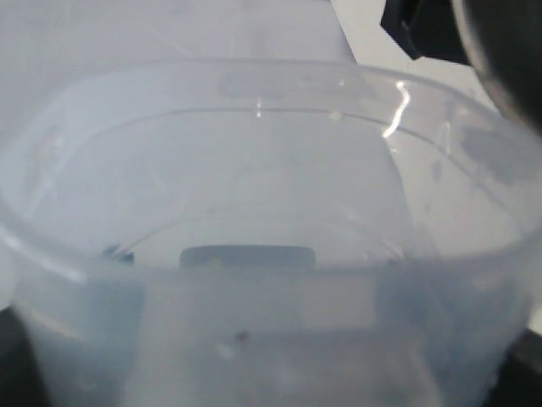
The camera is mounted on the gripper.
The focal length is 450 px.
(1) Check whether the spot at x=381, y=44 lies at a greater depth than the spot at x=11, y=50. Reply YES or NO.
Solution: NO.
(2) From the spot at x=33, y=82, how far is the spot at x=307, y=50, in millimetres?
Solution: 351
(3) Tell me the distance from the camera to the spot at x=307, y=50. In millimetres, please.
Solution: 573
